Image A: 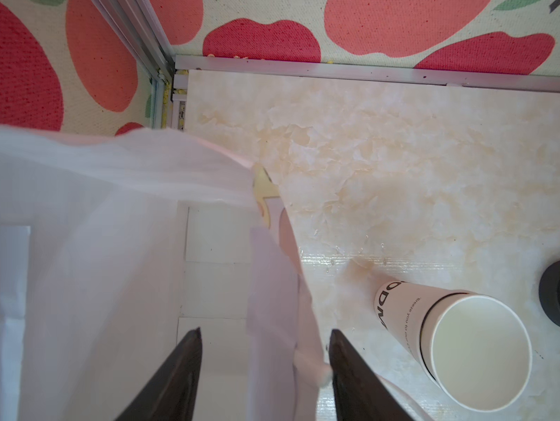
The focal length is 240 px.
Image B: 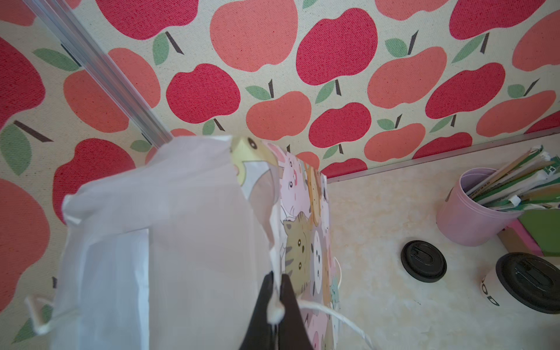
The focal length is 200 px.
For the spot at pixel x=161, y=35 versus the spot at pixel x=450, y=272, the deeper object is the spot at pixel x=450, y=272.
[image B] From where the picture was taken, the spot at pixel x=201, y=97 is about 492 mm away.
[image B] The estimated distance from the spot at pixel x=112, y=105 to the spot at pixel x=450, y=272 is 858 mm.
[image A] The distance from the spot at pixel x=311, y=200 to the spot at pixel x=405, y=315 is 166 mm.
